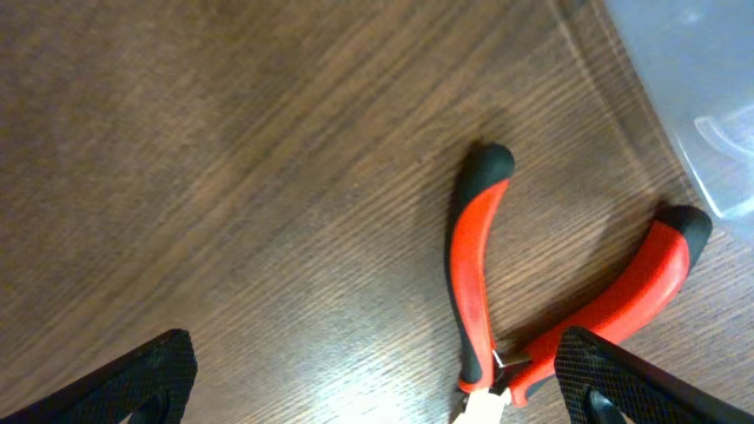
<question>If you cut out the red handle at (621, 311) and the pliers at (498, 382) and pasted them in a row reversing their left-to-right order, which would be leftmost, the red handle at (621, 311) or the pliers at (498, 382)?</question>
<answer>the red handle</answer>
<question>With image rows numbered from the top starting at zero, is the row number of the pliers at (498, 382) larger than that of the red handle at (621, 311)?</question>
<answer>yes</answer>
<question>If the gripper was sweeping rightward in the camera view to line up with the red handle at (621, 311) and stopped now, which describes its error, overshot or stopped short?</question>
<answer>stopped short</answer>
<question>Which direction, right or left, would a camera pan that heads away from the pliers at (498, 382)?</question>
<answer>left</answer>
